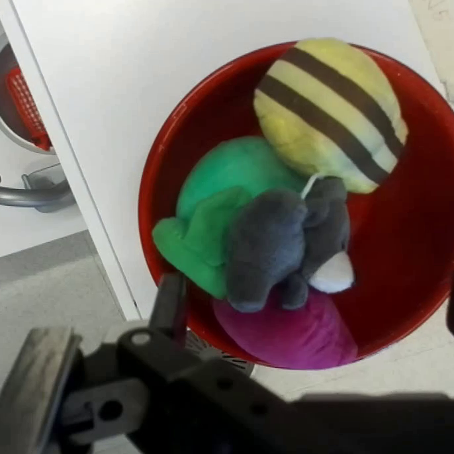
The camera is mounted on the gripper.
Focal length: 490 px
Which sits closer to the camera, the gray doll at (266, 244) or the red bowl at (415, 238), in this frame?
The gray doll, I think.
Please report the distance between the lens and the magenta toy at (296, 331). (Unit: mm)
Roughly 217 millimetres.
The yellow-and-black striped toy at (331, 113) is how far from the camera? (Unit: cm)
It's 17.2 centimetres away.
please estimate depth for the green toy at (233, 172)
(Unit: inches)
Close to 8.7 inches.
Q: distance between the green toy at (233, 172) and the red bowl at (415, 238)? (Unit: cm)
Looks like 10.5 centimetres.
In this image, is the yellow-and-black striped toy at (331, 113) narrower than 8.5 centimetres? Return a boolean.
True
